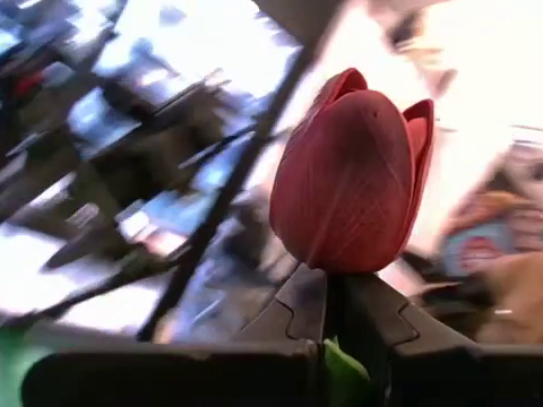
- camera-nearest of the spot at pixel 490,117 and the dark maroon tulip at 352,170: the dark maroon tulip at 352,170
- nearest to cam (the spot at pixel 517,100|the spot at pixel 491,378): the spot at pixel 491,378
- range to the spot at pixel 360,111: 0.09 m
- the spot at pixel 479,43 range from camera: 2.13 m
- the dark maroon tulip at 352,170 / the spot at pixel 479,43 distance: 2.58 m
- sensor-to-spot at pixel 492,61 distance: 2.13 m
